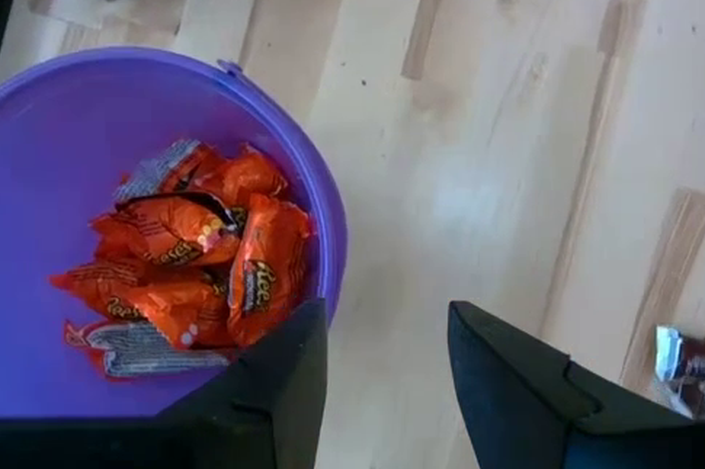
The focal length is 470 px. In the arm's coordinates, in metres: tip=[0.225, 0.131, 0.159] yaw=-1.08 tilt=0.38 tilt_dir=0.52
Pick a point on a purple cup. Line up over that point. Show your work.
Purple cup: pixel (16, 219)
Spot straight below the gripper: (370, 279)
Offset right in the picture ≈ -0.147 m
Offset up in the picture ≈ 0.030 m
Picture right, in the arm's axes = (cos(yaw), sin(yaw)) = (cos(-1.08), sin(-1.08)) = (0.471, -0.882)
Picture up, in the arm's axes = (-sin(yaw), cos(yaw)) = (0.882, 0.471)
Move = offset right × picture right + offset up × picture up = -0.147 × (0.471, -0.882) + 0.030 × (0.882, 0.471) = (-0.043, 0.144) m
New position = tip + move = (0.225, 0.131) + (-0.043, 0.144) = (0.182, 0.275) m
Length of the move = √((-0.043)² + 0.144²) = 0.150 m
Lined up before the move (within 0.02 m)? 0.150 ≥ 0.02, so no
